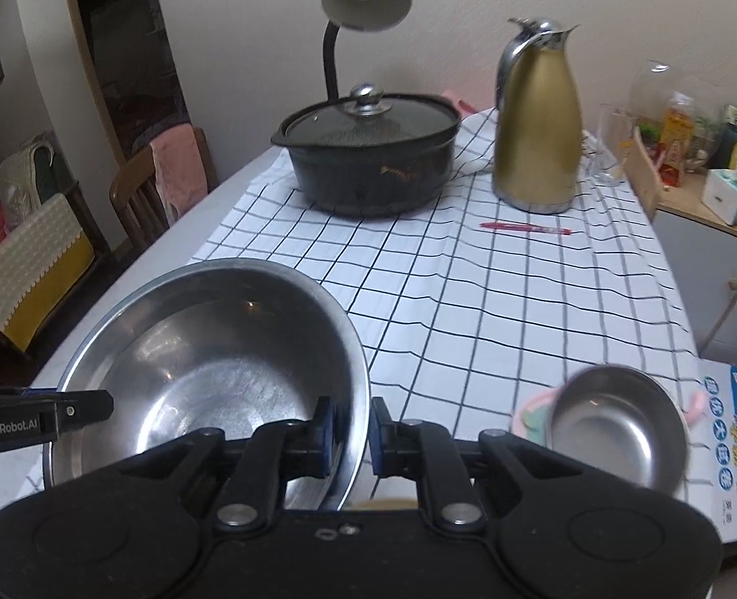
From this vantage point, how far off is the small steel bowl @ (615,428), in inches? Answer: around 10 in
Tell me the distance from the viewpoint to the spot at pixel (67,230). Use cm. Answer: around 145 cm
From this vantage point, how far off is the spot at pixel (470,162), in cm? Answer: around 64 cm
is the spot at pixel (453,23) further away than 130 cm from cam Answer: no
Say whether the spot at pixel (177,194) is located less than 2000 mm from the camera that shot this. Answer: yes
